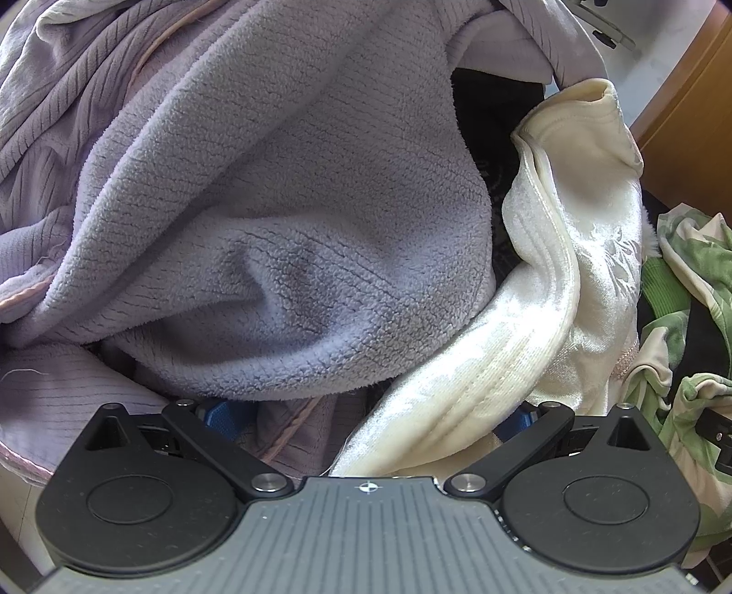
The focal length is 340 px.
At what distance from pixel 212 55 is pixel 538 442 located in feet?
0.439

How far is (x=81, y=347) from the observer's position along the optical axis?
0.099 metres

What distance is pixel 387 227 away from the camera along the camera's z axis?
11.0 centimetres

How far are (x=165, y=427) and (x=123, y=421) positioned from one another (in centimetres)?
1.4

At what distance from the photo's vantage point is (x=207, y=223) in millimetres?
96

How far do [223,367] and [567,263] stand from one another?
12.4 centimetres

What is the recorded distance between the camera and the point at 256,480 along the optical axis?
0.205ft

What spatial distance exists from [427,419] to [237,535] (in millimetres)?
68

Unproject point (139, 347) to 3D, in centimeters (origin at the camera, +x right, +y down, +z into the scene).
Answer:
(-8.5, 1.8, 10.5)

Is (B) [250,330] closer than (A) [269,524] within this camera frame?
No

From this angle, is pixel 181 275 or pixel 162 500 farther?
pixel 181 275

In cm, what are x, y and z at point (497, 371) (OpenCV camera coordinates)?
(4.1, 2.3, 10.1)

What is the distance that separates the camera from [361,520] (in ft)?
0.171

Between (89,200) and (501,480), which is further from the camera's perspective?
(89,200)

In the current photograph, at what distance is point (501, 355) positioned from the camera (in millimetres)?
101

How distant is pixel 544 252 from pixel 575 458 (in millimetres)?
74

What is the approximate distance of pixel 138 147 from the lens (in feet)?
0.235

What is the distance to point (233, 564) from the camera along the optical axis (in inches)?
1.50

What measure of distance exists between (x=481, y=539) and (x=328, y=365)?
2.65 inches

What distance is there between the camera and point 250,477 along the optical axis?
0.207 ft

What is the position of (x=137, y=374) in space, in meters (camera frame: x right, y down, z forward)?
(-0.094, 0.031, 0.114)
